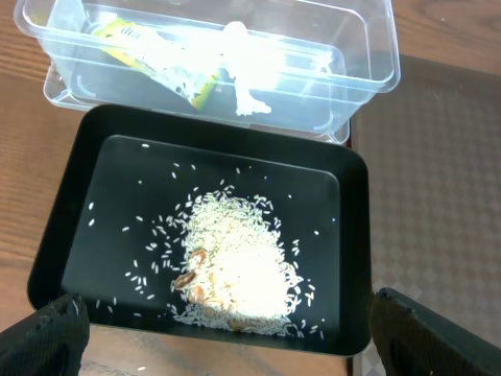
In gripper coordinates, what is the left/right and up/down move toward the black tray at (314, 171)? Right by 93 mm and down by 69 mm.
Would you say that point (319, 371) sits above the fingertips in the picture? No.
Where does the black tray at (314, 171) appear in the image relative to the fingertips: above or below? Above.
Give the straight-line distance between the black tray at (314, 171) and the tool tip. Approximately 283 mm.
